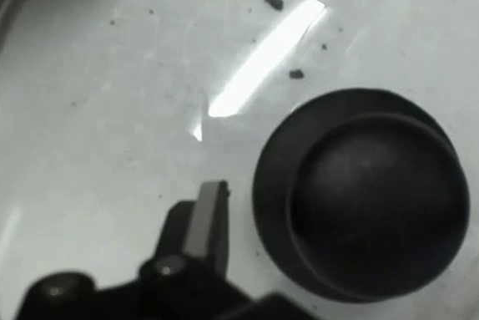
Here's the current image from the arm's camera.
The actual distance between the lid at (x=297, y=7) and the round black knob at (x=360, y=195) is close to 8 cm.
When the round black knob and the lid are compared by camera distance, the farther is the lid.
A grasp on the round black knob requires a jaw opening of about 6 cm.
